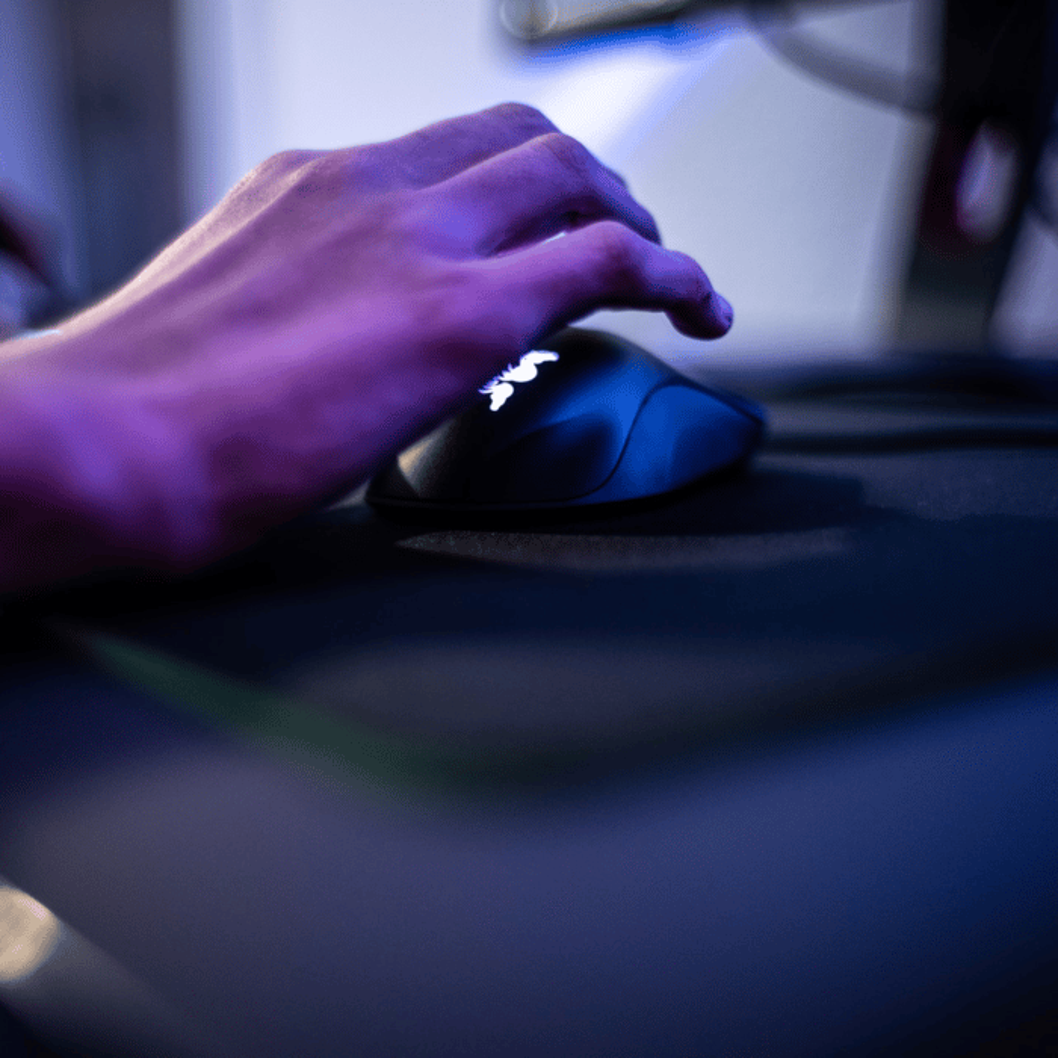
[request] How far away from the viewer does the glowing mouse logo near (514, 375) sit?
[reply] 38.3 centimetres
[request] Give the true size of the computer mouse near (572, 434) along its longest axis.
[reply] 11.4 centimetres
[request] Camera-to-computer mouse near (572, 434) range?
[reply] 37.2 centimetres
